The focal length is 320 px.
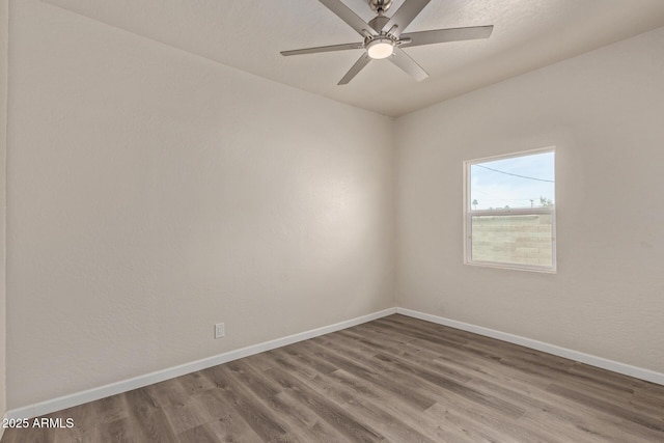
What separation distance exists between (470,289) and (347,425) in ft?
7.73

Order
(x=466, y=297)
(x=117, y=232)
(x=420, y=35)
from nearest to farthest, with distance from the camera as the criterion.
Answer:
(x=420, y=35), (x=117, y=232), (x=466, y=297)

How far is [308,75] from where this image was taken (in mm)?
3215

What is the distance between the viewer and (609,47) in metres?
2.74

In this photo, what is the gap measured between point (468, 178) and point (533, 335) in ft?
5.95

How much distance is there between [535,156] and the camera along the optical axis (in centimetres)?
326

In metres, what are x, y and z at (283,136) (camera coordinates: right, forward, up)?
(-0.52, 3.42, 0.91)

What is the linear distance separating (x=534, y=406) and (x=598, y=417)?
35cm

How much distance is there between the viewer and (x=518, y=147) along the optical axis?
10.9 ft

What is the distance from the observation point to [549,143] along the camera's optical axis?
10.2 feet

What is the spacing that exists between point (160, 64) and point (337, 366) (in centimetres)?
300

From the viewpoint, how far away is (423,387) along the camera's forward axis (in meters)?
2.48

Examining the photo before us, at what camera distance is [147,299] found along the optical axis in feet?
8.42

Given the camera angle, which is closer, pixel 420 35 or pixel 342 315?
pixel 420 35

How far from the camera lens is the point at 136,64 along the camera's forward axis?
254cm

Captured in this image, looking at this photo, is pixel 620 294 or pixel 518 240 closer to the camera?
pixel 620 294

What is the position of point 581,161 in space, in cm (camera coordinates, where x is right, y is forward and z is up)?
(226, 289, 54)

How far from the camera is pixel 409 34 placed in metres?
1.96

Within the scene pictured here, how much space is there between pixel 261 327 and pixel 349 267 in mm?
1322

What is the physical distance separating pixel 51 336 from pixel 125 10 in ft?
7.62

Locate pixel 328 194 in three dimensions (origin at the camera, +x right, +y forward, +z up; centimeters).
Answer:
(-4, 383, 32)

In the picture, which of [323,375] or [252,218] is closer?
[323,375]

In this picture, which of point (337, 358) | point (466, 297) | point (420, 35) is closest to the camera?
point (420, 35)
